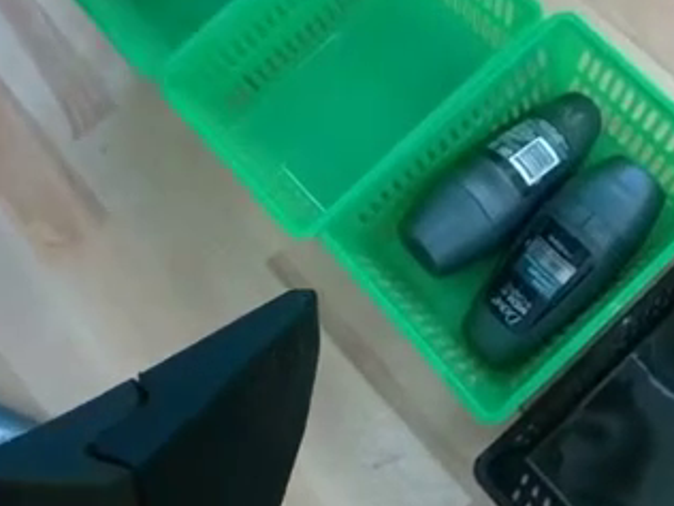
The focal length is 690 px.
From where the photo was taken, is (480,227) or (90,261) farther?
(90,261)

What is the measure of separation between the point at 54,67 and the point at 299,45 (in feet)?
0.490

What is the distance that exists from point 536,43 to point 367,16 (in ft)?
0.378

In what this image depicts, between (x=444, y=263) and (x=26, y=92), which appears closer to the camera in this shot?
(x=444, y=263)

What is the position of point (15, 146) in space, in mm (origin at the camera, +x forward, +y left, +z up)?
(424, 176, 61)

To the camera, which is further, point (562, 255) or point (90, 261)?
point (90, 261)

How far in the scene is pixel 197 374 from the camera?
0.080 meters

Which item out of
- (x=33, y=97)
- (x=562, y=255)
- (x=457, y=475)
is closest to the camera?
(x=562, y=255)

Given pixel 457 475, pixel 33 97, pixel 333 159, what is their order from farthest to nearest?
pixel 33 97 > pixel 333 159 > pixel 457 475

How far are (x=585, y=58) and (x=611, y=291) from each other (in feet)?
0.354

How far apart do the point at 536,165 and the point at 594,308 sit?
0.227 ft

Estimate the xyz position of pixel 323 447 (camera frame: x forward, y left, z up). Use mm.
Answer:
(346, 5, -92)

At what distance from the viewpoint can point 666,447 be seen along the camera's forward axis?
0.299 meters

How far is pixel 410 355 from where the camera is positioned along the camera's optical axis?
0.343 m

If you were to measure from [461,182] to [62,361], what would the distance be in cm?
22.7

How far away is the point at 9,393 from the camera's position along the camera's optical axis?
1.293 feet

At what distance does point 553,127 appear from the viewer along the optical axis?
0.312 metres

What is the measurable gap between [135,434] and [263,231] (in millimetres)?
308

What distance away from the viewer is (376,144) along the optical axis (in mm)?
365

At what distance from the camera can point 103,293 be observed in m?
0.392

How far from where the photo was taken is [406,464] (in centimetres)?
33.3

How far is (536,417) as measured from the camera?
278 mm

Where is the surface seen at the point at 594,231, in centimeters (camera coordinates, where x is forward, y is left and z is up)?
(28.7, -11.1, 0.9)
